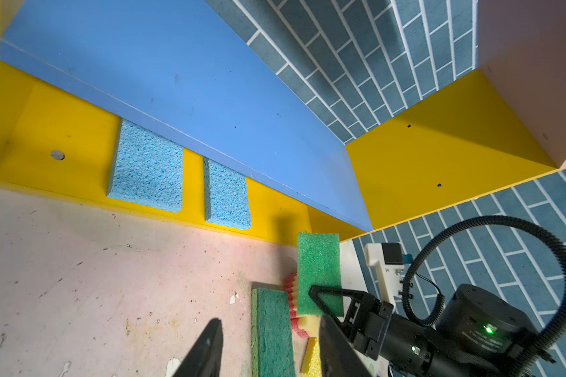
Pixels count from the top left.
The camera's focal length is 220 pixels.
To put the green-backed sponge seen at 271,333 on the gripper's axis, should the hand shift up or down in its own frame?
down
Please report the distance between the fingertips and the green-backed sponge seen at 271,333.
about 254 mm
